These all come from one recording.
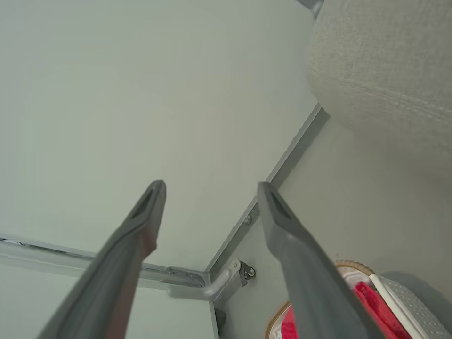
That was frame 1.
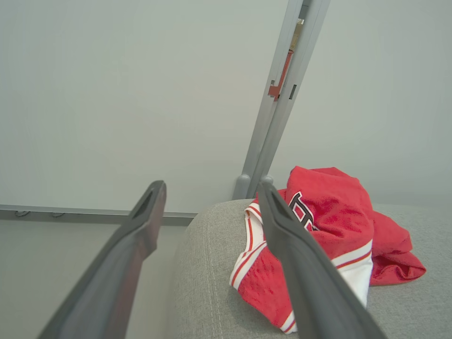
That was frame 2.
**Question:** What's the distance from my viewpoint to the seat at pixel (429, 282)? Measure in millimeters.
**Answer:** From the viewpoint of this photo, the seat at pixel (429, 282) is 295 mm away.

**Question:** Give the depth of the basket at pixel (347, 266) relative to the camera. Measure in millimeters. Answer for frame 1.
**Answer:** From where the picture was taken, the basket at pixel (347, 266) is about 389 mm away.

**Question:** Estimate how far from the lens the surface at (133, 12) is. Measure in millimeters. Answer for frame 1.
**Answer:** The surface at (133, 12) is at a depth of 485 mm.

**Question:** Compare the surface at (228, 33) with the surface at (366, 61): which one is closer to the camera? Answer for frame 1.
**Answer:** Weighing the surface at (228, 33) against the surface at (366, 61) for camera distance, the nearer is the surface at (366, 61).

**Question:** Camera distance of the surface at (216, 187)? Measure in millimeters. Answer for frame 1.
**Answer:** The distance between the camera and the surface at (216, 187) comes out to 772 mm.

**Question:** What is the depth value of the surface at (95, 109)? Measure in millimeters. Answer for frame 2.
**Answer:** The camera is separated from the surface at (95, 109) by 506 mm.

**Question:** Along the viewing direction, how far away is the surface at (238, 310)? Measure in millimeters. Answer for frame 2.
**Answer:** The scene depth at the surface at (238, 310) is 243 mm.

